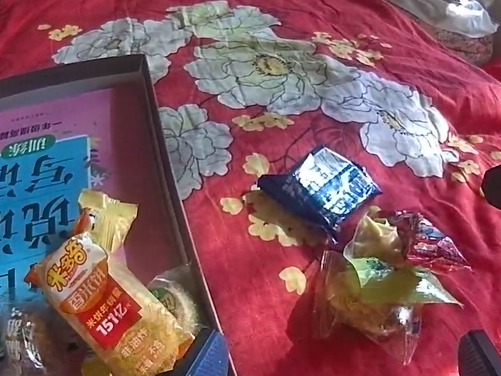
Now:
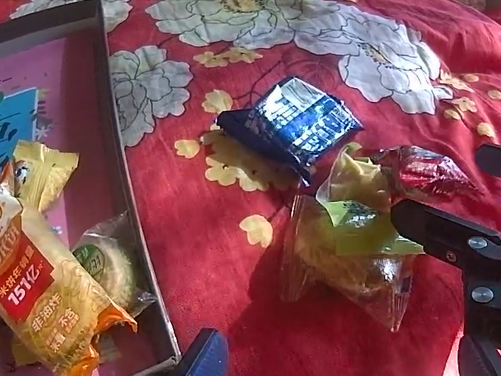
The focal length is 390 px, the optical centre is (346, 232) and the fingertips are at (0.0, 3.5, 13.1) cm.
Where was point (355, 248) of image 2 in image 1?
[376, 297]
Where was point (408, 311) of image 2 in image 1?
[417, 349]
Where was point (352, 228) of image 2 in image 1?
[374, 281]
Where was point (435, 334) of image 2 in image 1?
[439, 368]
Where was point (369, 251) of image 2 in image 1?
[387, 300]
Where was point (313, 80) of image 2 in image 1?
[338, 148]
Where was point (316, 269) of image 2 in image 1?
[343, 314]
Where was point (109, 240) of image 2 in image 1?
[177, 285]
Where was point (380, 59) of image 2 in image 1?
[396, 126]
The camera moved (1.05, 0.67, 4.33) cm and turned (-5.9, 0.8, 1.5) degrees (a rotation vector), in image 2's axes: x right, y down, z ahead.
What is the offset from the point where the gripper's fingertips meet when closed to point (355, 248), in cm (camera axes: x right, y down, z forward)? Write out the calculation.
In image 1: (376, 297)
Lens distortion: small
Corrected for the turn = (376, 297) rotated by (5.9, -0.8, -1.5) degrees = (371, 256)
Disparity in x = 371 - 355 = 16 px
Pixels from centre = 371 - 346 = 25 px
Depth = (focal length * move right - pixels from centre * move ahead) / disparity = (390 * 1.05 - 25 * 4.33) / 16 = (409.5 - 108.25) / 16 = 301.25 / 16 = 18.8 cm
Right of the camera = (x - centre x) * depth / focal length = (355 - 346) * 18.8 / 390 = 0.4 cm
Down from the camera = (y - centre y) * depth / focal length = (248 - 232) * 18.8 / 390 = 0.8 cm
Offset = (right, down, depth) - fingertips = (0.4, 0.8, 18.8) - (0.0, 3.5, 13.1) = (0.4, -2.7, 5.7) cm
Would the fingertips close on that exact spot? no
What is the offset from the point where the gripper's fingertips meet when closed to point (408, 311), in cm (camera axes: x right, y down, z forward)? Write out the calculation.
In image 1: (417, 349)
Lens distortion: small
Corrected for the turn = (417, 349) rotated by (5.9, -0.8, -1.5) degrees = (412, 304)
Disparity in y = 304 - 311 = -7 px, too small to triangulate
Estimated depth ≈ 19.5 cm
Right of the camera = (x - centre x) * depth / focal length = (408 - 346) * 19.5 / 390 = 3.1 cm
Down from the camera = (y - centre y) * depth / focal length = (311 - 232) * 19.5 / 390 = 4.0 cm
Offset = (right, down, depth) - fingertips = (3.1, 4.0, 19.5) - (0.0, 3.5, 13.1) = (3.1, 0.5, 6.4) cm
Would the fingertips close on that exact spot? no
